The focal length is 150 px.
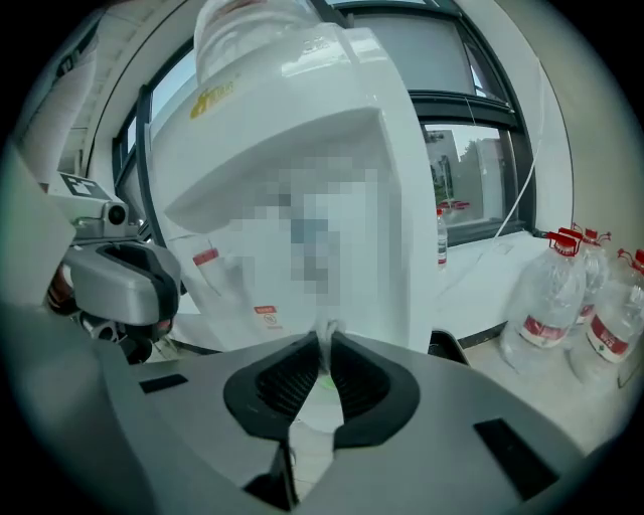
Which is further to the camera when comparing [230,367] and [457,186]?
[457,186]

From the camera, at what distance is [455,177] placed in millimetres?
798

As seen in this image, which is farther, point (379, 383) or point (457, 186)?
point (457, 186)

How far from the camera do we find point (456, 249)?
0.605 m

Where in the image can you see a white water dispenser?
[332, 151]

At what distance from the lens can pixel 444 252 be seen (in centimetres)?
47.1

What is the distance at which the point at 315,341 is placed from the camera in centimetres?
9.4

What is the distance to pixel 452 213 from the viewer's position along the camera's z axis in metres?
0.972

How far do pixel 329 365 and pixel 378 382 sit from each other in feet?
0.175

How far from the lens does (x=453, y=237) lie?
0.643 metres

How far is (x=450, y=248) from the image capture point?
628 millimetres

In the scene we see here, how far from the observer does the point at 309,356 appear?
0.085m

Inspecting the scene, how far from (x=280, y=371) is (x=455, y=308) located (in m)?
0.581

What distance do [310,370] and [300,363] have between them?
17 millimetres

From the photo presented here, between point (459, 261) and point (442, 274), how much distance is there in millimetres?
141

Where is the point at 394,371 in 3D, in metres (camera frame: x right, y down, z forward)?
(0.029, 0.046, 0.050)

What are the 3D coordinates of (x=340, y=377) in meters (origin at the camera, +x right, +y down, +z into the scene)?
(0.011, 0.078, 0.084)
